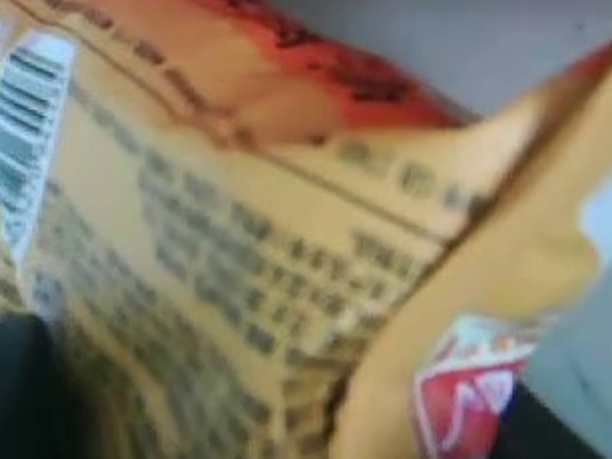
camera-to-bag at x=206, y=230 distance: 8.6 cm
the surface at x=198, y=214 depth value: 8.8 cm
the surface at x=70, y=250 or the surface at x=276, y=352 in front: the surface at x=276, y=352
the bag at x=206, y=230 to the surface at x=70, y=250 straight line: 2.6 cm
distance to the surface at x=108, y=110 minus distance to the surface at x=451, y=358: 2.8 cm
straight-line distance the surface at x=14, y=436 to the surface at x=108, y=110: 3.4 cm
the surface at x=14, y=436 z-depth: 8.9 cm
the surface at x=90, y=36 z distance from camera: 11.1 cm
